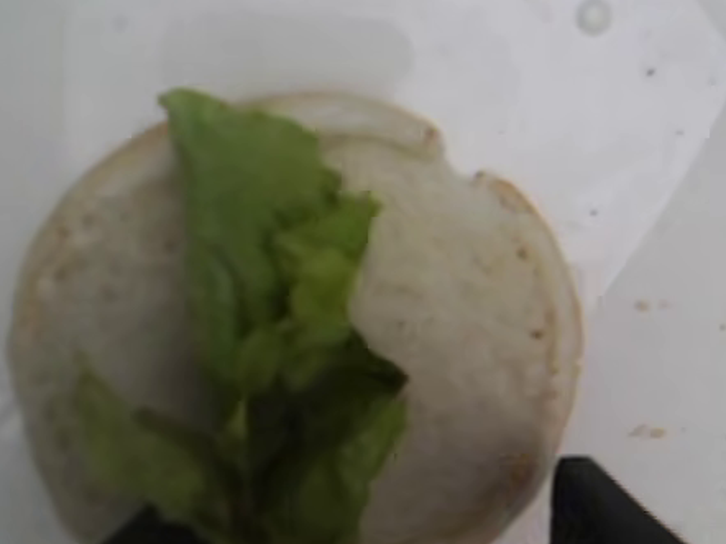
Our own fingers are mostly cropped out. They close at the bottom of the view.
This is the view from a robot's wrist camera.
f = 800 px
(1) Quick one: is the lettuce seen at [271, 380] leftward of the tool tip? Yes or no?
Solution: yes
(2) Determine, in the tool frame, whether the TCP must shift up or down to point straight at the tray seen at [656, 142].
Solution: up
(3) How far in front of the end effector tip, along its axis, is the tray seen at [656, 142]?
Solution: 4.0 centimeters
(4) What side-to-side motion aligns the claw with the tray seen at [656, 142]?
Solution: 4.5 centimeters to the right
